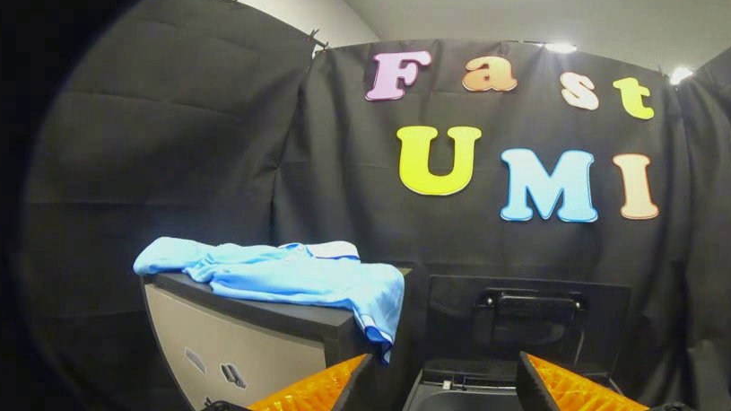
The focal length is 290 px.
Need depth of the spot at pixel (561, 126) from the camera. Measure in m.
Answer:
The distance from the camera to the spot at pixel (561, 126) is 0.908 m.
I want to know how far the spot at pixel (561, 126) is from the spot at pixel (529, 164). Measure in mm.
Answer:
The segment joining the spot at pixel (561, 126) and the spot at pixel (529, 164) has a length of 239 mm.
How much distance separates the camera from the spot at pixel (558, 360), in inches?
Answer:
The spot at pixel (558, 360) sits 13.5 in from the camera.
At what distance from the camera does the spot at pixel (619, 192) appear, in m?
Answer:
The camera is separated from the spot at pixel (619, 192) by 0.760 m.
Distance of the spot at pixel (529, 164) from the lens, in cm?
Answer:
The spot at pixel (529, 164) is at a depth of 92.3 cm.
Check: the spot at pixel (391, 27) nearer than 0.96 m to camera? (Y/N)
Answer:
N
